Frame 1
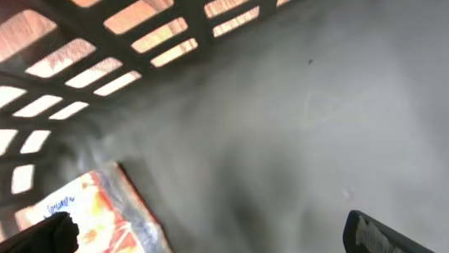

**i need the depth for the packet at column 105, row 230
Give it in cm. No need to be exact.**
14

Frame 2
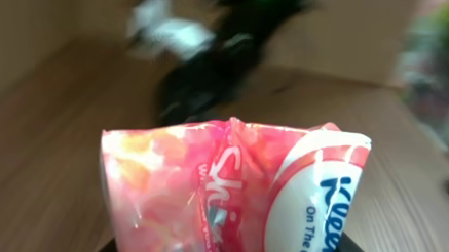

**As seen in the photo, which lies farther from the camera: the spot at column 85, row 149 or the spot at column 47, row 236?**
spot at column 85, row 149

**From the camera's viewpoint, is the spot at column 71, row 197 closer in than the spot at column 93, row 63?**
Yes

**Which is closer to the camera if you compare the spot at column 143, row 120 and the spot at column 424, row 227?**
spot at column 424, row 227

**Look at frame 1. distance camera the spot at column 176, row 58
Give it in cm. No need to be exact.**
15

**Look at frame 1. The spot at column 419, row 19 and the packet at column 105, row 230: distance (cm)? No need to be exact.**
21

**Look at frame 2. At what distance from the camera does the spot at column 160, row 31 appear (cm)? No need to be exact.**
34

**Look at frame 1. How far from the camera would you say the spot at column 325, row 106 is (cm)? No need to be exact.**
16

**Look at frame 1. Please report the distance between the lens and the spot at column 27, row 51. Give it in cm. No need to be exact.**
9

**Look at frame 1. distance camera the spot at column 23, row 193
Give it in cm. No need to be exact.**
15

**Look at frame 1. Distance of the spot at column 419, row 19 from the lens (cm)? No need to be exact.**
16

